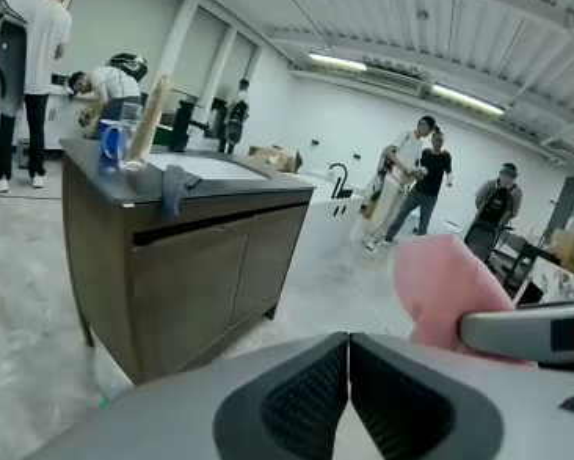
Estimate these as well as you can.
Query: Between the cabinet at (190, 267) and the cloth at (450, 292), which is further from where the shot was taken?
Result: the cabinet
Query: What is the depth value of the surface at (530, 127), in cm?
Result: 260.1 cm
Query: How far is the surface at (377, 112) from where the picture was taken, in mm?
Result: 4328 mm
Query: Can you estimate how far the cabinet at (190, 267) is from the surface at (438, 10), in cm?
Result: 326.1 cm
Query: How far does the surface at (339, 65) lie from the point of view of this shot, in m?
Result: 4.188 m
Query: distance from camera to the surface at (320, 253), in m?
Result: 2.141 m
